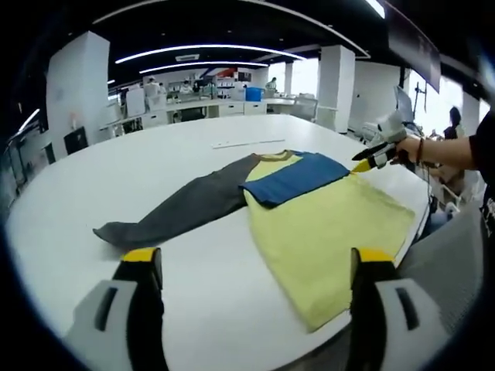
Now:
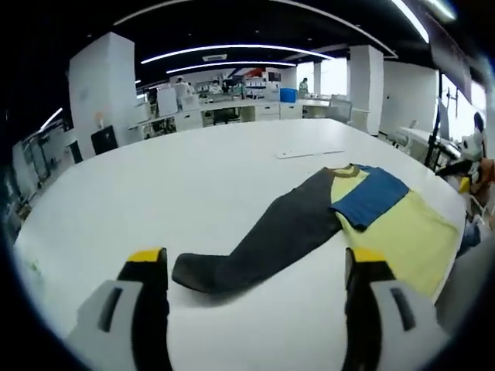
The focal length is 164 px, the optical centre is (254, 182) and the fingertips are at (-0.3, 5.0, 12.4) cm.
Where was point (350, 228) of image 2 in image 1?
[255, 204]
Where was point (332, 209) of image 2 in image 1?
[241, 187]
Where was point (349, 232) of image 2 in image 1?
[253, 207]
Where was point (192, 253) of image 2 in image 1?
[119, 221]
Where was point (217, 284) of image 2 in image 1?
[127, 241]
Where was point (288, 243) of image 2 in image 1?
[190, 214]
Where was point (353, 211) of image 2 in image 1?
[266, 189]
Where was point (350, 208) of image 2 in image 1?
[264, 187]
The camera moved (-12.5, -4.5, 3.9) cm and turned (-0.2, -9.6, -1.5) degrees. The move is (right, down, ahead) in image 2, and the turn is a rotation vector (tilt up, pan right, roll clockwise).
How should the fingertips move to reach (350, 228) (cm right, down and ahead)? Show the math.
In image 1: (255, 204)
Lens distortion: too large to triangulate
Depth ~ 25.4 cm
Right of the camera ~ 17.6 cm
Down from the camera ~ 8.3 cm
From the fingertips = (right, down, depth) - fingertips = (17.6, 8.3, 25.4) - (-0.3, 5.0, 12.4) = (17.9, 3.3, 13.0) cm
Between the fingers? no
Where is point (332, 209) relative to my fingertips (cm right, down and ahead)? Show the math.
In image 1: (241, 187)
Lens distortion: too large to triangulate
Depth ~ 29.8 cm
Right of the camera ~ 15.6 cm
Down from the camera ~ 5.3 cm
From the fingertips = (right, down, depth) - fingertips = (15.6, 5.3, 29.8) - (-0.3, 5.0, 12.4) = (15.9, 0.3, 17.4) cm
Between the fingers? no
